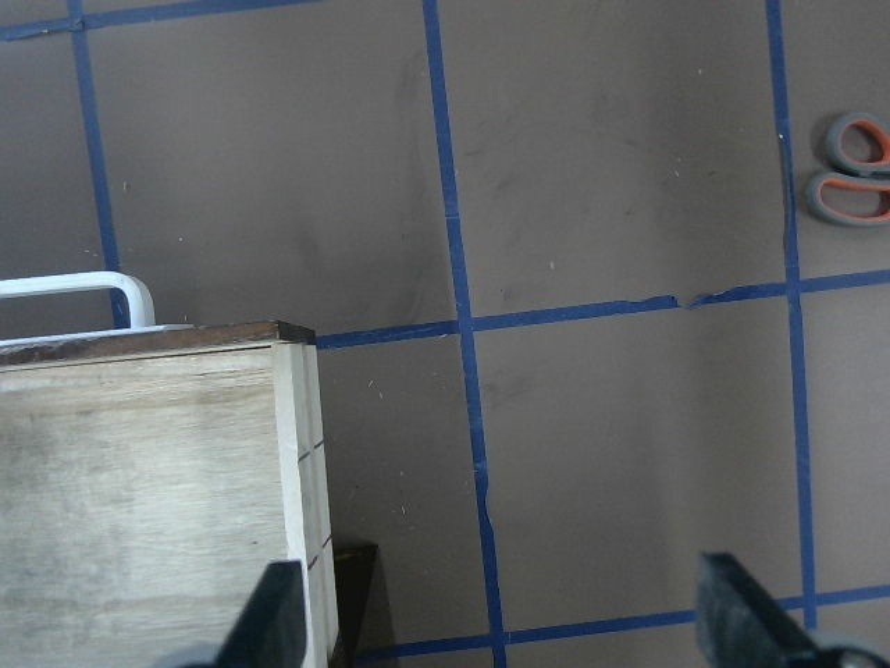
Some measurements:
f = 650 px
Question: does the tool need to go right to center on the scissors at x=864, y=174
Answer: Yes

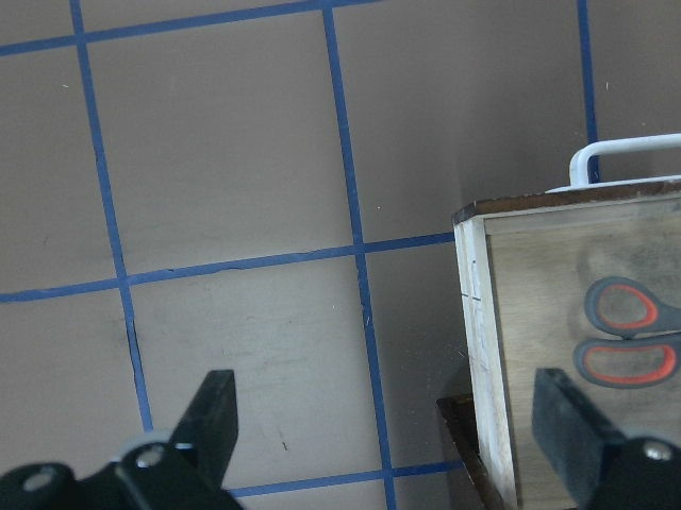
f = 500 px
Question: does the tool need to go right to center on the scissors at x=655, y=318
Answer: Yes

